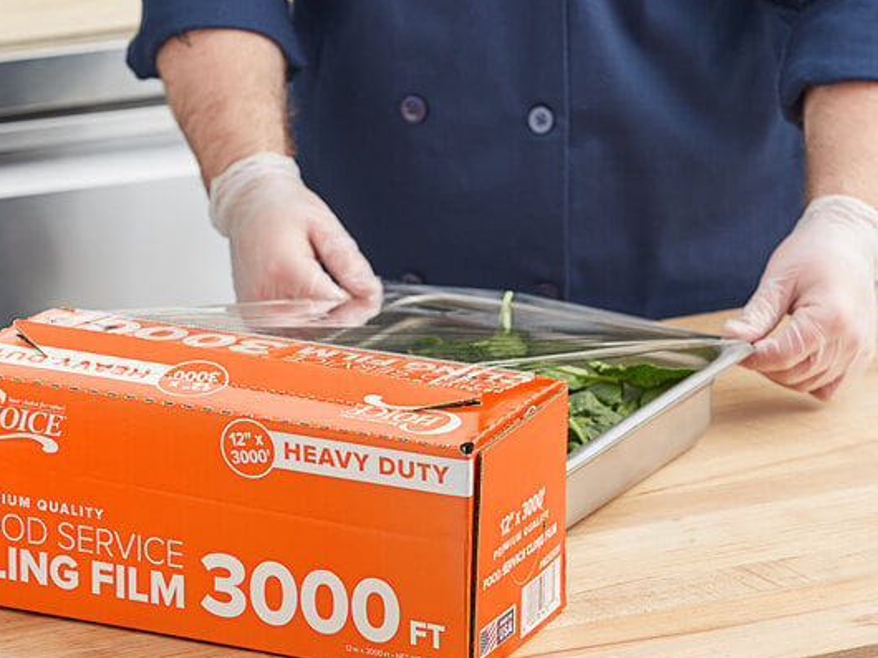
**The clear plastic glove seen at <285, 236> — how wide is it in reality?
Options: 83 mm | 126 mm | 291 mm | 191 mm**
83 mm

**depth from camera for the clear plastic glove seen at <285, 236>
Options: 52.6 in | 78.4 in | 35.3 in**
78.4 in

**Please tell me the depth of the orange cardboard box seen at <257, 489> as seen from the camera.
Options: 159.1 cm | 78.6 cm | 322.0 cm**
159.1 cm

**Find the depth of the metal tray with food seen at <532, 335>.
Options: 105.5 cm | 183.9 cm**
183.9 cm

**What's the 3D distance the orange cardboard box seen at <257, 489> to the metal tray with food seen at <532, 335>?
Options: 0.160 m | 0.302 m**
0.302 m

